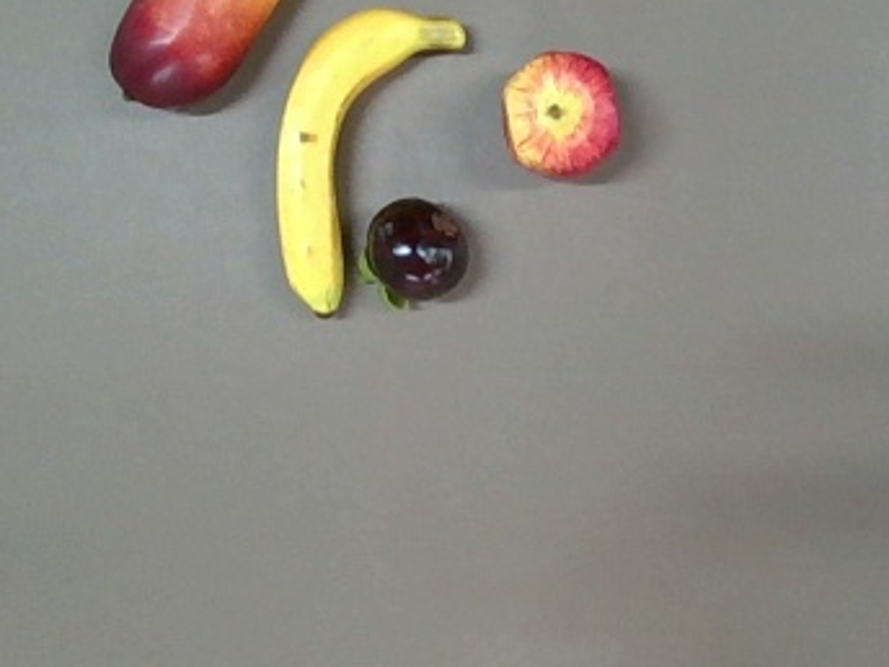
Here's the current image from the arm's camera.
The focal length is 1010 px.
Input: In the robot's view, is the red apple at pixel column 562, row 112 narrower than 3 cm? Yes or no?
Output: No
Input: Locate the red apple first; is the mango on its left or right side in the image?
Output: Left
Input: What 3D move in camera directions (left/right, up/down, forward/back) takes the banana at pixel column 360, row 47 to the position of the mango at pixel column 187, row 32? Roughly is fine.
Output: Left: 9 cm; up: 0 cm; back: 2 cm
